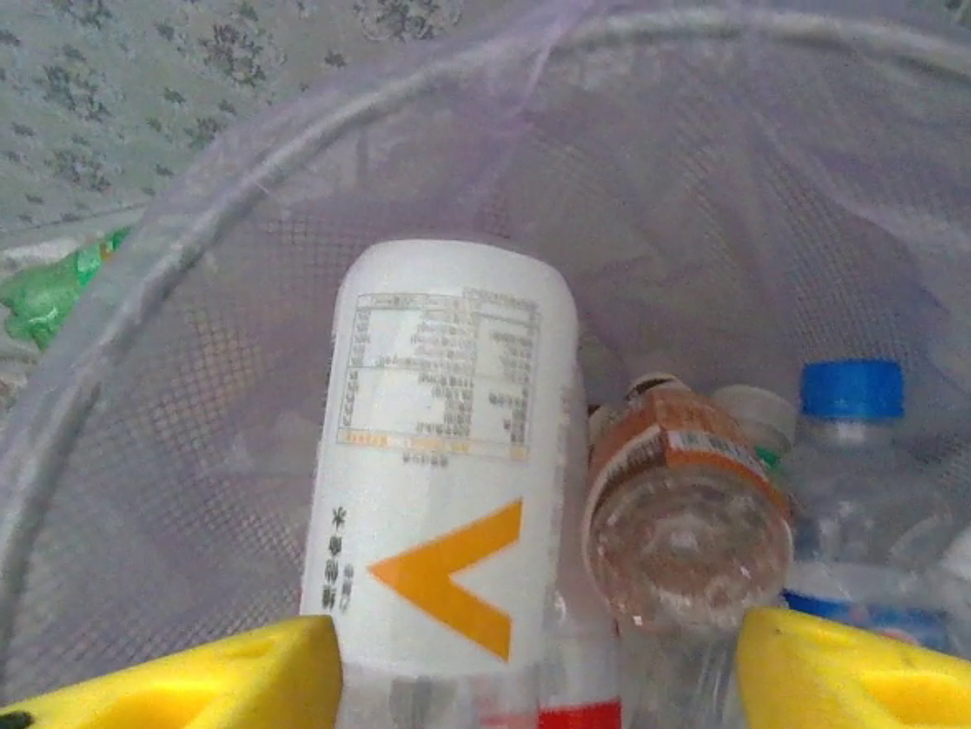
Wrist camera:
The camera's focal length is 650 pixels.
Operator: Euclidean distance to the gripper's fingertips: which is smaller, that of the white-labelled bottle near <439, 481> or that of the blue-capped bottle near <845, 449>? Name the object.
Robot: the white-labelled bottle
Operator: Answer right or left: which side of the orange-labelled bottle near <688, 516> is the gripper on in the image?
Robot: left
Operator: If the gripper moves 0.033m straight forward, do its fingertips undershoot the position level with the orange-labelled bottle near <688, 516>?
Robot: yep
